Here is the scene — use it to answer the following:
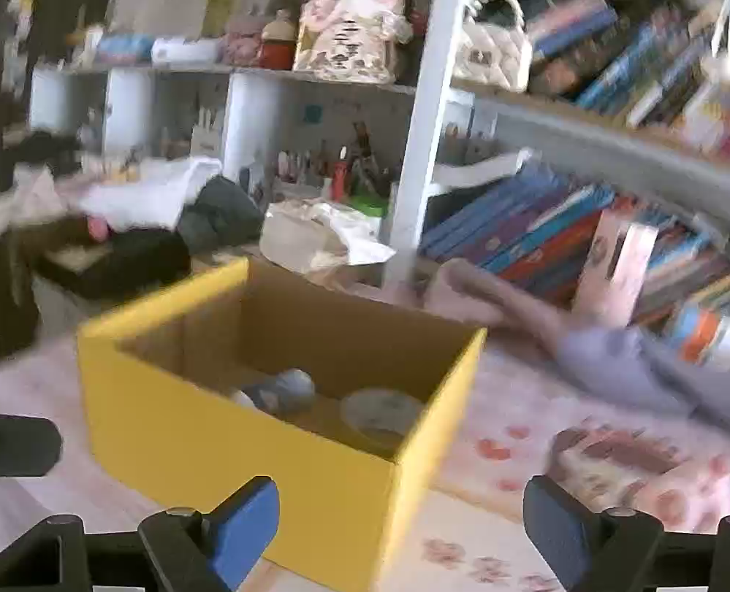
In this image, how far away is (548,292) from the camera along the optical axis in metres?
0.785

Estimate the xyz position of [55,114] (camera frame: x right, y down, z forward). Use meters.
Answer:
(-0.880, -0.537, 1.317)

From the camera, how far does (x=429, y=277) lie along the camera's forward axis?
812 mm

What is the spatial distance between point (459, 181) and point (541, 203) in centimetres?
12.5

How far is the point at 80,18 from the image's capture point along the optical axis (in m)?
1.437

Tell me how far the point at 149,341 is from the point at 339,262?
35.9cm

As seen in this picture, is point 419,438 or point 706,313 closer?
point 419,438

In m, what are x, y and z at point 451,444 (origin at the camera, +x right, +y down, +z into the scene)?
(0.078, 0.135, 0.478)

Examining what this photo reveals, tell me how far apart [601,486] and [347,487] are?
0.803ft

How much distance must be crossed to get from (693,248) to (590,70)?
29.2 cm

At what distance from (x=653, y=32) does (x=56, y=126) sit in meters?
1.464

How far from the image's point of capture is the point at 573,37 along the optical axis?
0.673 meters

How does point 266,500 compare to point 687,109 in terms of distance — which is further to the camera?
point 687,109

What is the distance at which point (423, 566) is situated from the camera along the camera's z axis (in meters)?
0.341

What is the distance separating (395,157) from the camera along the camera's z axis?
1.042 metres

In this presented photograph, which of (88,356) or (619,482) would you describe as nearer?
(88,356)

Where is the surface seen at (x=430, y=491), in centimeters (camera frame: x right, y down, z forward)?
(5.2, 15.6, 41.5)

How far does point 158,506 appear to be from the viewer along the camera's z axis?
1.149 ft

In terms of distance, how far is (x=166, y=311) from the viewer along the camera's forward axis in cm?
41.5

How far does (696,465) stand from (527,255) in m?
0.463

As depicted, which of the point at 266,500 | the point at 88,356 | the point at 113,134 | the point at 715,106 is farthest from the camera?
the point at 113,134

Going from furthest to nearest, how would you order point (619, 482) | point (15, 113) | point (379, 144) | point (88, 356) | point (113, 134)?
point (15, 113), point (113, 134), point (379, 144), point (619, 482), point (88, 356)

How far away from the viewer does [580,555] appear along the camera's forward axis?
85 mm
